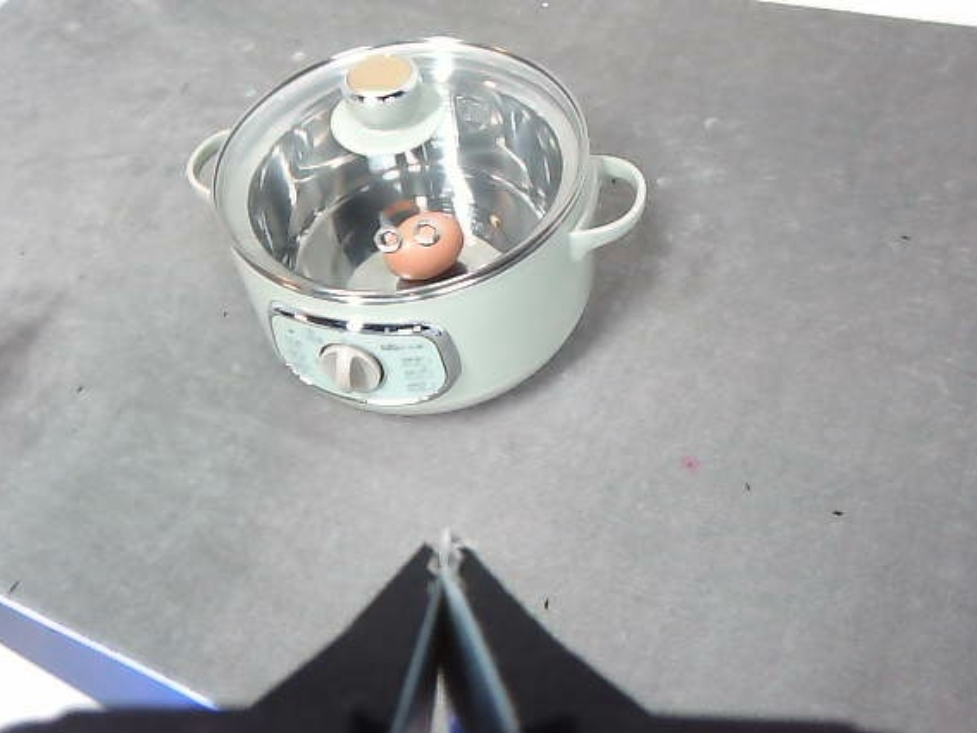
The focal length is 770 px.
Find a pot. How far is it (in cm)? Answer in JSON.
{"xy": [472, 354], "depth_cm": 47.3}
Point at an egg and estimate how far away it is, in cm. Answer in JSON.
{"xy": [435, 242], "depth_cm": 52.9}
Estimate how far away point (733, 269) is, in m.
0.580
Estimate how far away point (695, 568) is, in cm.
46.3
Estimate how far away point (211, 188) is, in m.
0.526
